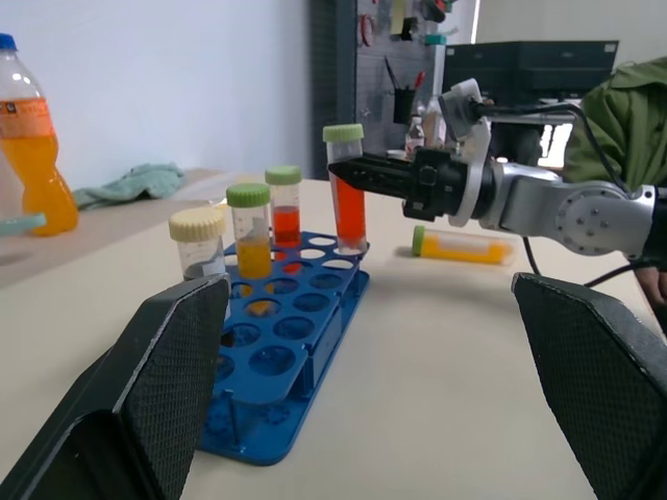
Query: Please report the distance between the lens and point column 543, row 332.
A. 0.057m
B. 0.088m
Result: B
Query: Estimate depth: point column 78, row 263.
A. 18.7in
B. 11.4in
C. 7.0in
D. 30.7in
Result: A
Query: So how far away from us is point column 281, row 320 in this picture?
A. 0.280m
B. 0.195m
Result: A
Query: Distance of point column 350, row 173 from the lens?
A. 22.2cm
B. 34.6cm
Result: B
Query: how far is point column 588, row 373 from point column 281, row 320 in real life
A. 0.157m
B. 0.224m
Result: B
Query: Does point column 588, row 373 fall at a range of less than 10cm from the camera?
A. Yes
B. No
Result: A
